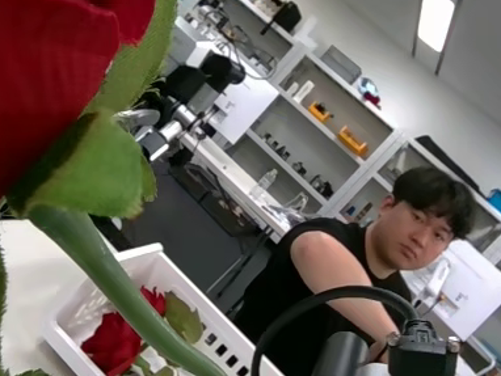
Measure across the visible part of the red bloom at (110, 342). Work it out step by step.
Physical size ≈ 6.5 cm
Edges: (97, 329), (131, 363)
Apparent size = sqrt((131 - 97)^2 + (363 - 329)^2) = 48 px
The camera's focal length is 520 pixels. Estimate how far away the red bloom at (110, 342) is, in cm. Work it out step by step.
Distance = focal length * physical size / apparent size = 520 * 6.5 / 48 = 70.4 cm
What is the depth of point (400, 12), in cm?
521.7
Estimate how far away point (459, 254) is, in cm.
285.8
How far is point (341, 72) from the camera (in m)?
5.842
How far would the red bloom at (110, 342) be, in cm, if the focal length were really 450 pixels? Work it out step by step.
Distance = focal length * physical size / apparent size = 450 * 6.5 / 48 = 60.9 cm
